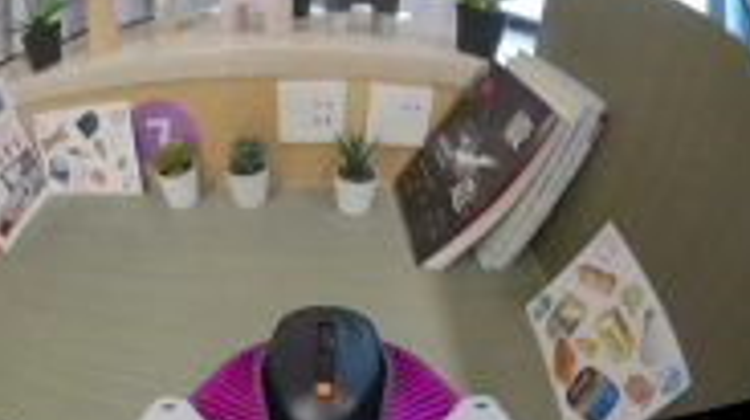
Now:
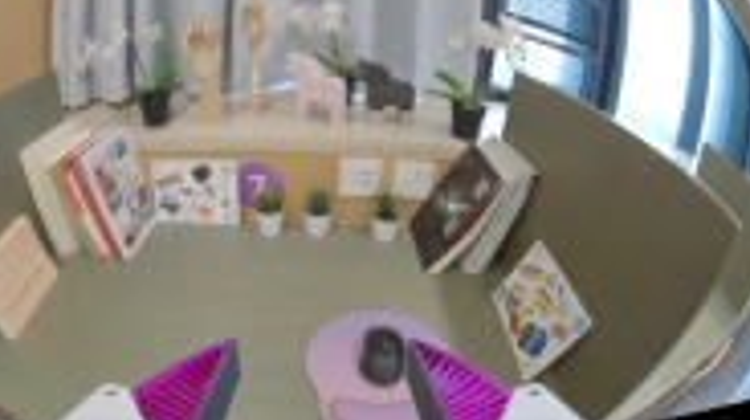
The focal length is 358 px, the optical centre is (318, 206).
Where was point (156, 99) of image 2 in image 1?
[43, 36]
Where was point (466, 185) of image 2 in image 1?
[489, 125]
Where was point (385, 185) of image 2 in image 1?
[352, 124]
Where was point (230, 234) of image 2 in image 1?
[131, 207]
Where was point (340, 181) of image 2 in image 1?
[280, 119]
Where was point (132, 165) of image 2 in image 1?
[12, 124]
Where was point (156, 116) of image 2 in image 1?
[43, 56]
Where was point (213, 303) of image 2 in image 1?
[83, 324]
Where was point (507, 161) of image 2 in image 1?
[557, 87]
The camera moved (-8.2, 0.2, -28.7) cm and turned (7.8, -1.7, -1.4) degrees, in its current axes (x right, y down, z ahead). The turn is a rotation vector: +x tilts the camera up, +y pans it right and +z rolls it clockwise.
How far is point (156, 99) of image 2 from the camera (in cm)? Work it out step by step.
In image 1: (43, 36)
Lens distortion: too large to triangulate
Depth ≈ 74.8 cm
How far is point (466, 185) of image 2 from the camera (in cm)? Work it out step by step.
In image 1: (489, 125)
Lens distortion: too large to triangulate
Depth ≈ 67.6 cm
